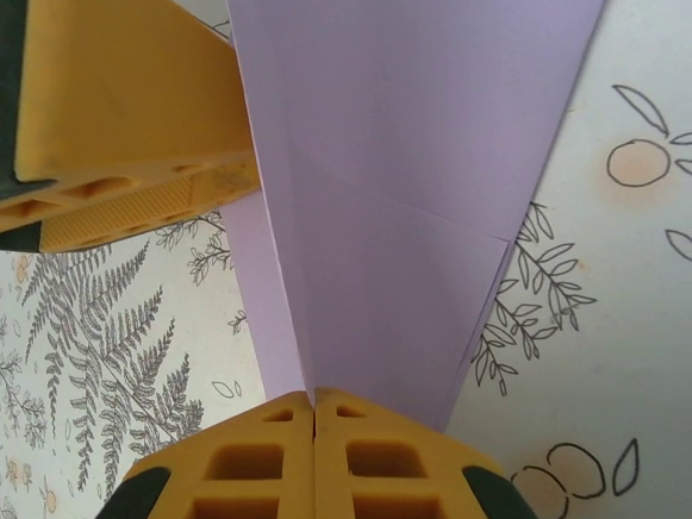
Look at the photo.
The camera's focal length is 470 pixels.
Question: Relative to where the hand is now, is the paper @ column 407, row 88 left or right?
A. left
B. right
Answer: B. right

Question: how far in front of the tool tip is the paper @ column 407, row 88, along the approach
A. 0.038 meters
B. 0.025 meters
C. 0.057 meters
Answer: A. 0.038 meters

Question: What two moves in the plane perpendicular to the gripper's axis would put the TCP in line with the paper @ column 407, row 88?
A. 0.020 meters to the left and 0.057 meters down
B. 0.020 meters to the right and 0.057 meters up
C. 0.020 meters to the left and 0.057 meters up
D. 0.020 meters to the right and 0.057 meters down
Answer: B. 0.020 meters to the right and 0.057 meters up

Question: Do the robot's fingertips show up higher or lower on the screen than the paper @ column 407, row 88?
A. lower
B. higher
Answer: A. lower

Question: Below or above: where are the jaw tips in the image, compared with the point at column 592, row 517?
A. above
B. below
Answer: A. above

